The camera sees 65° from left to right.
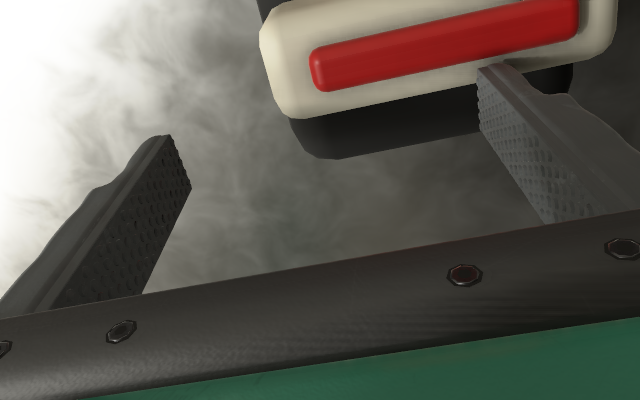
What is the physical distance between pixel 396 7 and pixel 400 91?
29 mm

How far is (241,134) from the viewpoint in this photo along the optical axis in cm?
47.5

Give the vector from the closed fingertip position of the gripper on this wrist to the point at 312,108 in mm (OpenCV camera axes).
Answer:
(-5, -9, 0)

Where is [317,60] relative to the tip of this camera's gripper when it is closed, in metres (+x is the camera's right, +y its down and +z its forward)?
(-0.003, -0.022, -0.016)

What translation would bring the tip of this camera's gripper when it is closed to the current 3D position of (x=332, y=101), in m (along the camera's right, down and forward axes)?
(0.003, -0.011, -0.002)

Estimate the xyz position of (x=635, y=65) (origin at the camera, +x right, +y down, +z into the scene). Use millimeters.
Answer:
(275, -117, 437)

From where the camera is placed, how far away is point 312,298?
0.234 feet

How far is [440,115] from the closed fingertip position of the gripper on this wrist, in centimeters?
6.5

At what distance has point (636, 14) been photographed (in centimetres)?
41.6

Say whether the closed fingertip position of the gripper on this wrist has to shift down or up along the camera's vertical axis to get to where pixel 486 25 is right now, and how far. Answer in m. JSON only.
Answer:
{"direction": "up", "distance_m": 0.031}

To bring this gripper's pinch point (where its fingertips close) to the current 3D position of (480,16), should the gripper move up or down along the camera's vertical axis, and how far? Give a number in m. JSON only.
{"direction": "up", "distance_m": 0.034}

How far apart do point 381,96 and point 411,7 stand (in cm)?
3.2

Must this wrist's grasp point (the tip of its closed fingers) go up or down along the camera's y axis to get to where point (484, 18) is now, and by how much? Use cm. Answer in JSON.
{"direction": "up", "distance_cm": 3.3}

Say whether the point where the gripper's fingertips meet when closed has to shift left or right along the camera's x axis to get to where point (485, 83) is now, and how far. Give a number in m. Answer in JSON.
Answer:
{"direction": "right", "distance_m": 0.052}

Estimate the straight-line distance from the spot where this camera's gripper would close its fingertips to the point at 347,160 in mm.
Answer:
304

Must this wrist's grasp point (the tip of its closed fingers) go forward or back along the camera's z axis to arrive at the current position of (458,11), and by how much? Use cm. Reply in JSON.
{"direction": "back", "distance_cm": 1.8}

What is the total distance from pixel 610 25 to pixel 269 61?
0.382 feet

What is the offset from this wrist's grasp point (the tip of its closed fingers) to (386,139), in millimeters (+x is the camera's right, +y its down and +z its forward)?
(29, -3, 45)

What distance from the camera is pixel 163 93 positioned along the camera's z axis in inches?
17.92

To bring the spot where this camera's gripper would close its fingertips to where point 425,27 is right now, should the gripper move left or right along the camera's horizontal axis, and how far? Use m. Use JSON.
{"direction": "right", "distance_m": 0.033}
